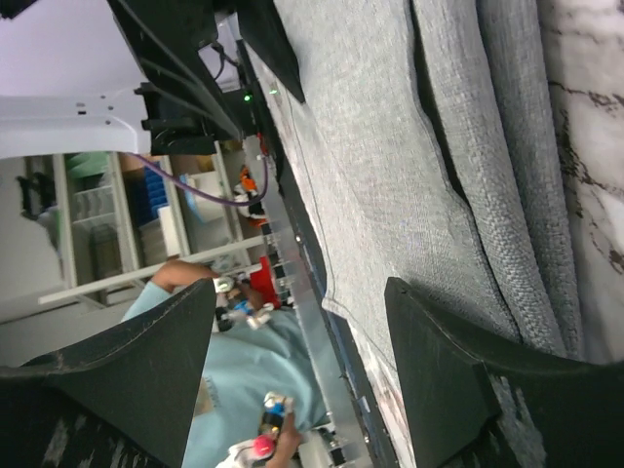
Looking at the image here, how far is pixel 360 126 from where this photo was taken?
165 mm

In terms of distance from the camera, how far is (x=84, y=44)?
2.117 ft

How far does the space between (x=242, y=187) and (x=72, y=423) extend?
240.4 cm

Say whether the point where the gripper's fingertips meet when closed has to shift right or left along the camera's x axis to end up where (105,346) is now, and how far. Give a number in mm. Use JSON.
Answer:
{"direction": "left", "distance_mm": 40}

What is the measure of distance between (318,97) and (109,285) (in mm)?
2245

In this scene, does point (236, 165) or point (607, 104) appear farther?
point (236, 165)

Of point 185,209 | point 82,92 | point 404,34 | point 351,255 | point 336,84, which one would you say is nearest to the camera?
point 404,34

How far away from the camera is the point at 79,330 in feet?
8.27

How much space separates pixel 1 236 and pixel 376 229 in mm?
3025

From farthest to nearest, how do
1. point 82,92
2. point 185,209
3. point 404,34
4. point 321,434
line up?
point 185,209 > point 321,434 > point 82,92 > point 404,34

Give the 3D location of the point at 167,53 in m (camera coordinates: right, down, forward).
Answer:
(-0.083, -0.103, 0.214)

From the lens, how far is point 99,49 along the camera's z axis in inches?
26.13

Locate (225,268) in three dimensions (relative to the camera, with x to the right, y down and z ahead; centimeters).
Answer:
(-56.5, 20.7, 243.1)

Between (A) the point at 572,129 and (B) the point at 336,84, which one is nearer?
(A) the point at 572,129

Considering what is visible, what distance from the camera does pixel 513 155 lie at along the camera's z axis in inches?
3.38

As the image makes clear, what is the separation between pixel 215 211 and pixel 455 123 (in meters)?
2.42

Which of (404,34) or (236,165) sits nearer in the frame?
(404,34)

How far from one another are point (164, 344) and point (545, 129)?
3.92 inches

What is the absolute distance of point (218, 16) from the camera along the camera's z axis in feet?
0.85

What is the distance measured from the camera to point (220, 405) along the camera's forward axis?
1.09 meters

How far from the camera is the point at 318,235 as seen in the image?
1.143ft

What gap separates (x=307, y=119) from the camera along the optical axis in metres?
0.27

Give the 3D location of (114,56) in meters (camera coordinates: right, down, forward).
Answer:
(-0.363, -0.326, 0.686)

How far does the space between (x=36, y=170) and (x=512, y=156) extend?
9.970ft

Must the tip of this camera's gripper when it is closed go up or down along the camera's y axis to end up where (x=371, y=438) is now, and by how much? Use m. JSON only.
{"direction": "down", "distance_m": 0.190}

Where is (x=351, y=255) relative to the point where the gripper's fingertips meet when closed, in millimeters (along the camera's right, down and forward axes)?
(31, -6, 108)

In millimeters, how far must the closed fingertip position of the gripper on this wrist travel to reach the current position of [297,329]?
1062
